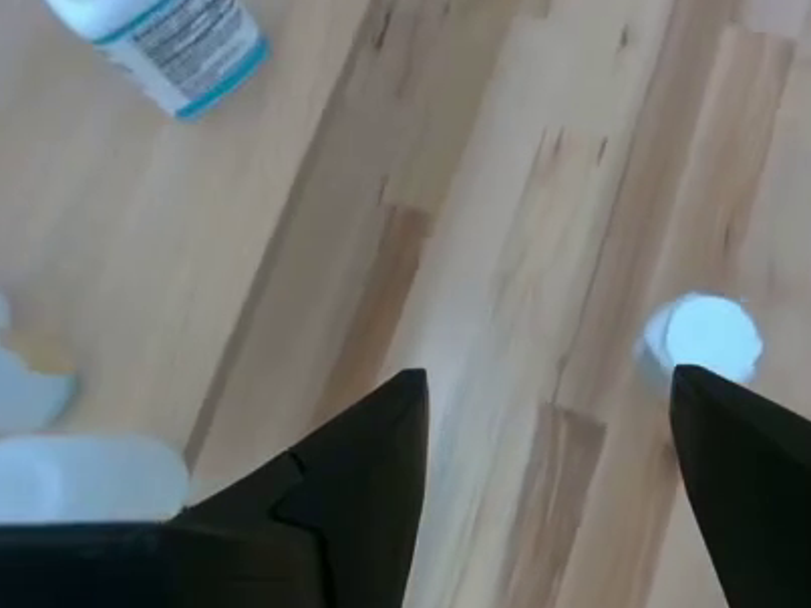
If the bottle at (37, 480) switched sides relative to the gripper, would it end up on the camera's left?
No
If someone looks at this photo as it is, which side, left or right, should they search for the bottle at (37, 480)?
Left
